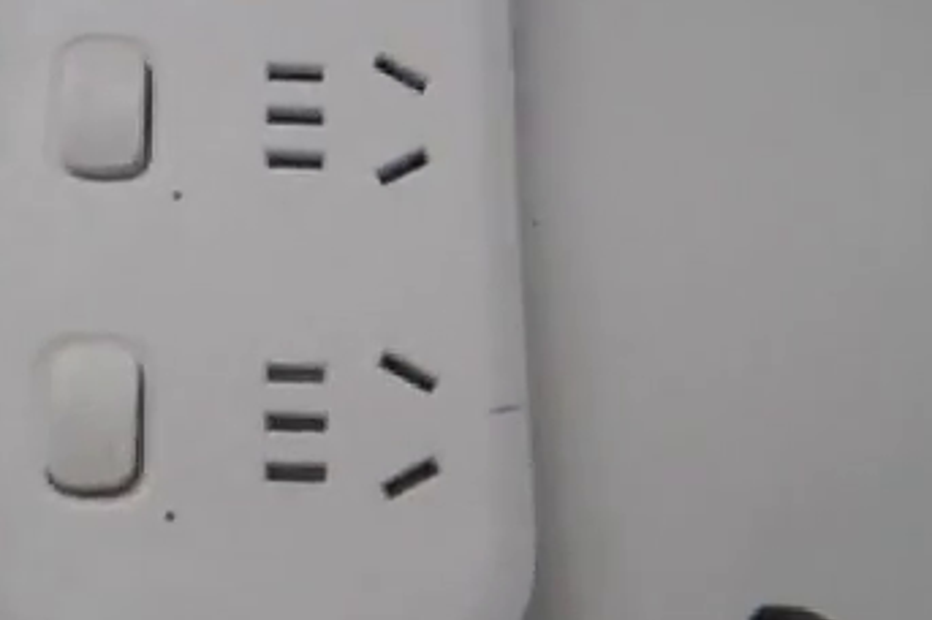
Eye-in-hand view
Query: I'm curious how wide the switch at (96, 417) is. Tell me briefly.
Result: Probably around 1.2 centimeters.
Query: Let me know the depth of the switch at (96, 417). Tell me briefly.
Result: The switch at (96, 417) sits about 16.8 centimeters away.
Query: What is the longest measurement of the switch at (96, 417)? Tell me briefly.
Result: It measures roughly 2.0 centimeters.
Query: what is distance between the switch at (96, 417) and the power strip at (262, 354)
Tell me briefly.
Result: Around 2.3 centimeters, point to point.
